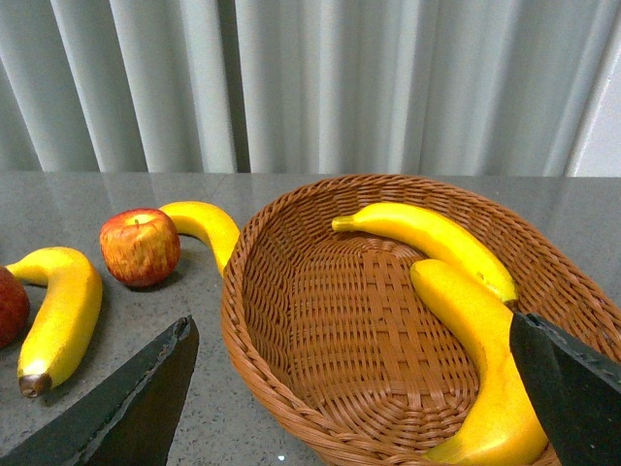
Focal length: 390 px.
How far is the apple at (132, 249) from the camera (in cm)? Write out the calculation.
True size: about 6.8 cm
Endpoints: (104, 259), (177, 235)
Size in the image = sqrt((177 - 104)^2 + (259 - 235)^2) = 77 px
Depth = focal length * true size / size in the image = 390 * 6.8 / 77 = 34.4 cm
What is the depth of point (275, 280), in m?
0.339
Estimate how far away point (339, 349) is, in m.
0.289
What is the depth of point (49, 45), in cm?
55.2
